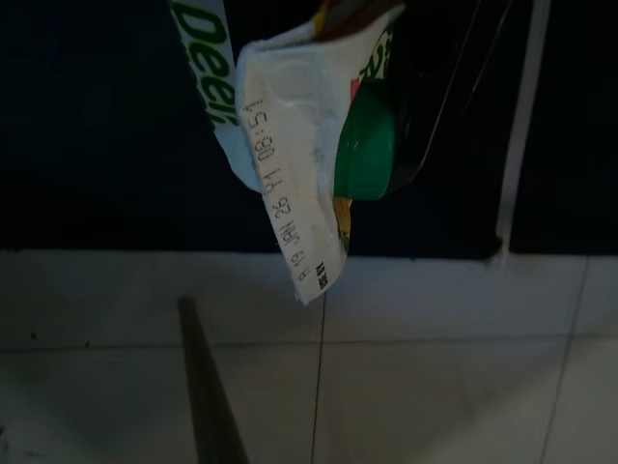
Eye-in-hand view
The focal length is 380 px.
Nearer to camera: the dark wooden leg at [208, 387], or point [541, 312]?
The dark wooden leg at [208, 387] is nearer the lens.
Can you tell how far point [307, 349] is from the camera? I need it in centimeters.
Around 82.5 centimeters.
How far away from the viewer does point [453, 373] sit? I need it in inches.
35.0 inches, roughly.
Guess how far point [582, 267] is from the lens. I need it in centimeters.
Close to 87.0 centimeters.
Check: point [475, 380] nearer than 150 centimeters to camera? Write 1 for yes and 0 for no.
1
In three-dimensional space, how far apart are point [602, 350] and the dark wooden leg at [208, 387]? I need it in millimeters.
Roughly 982 millimeters.
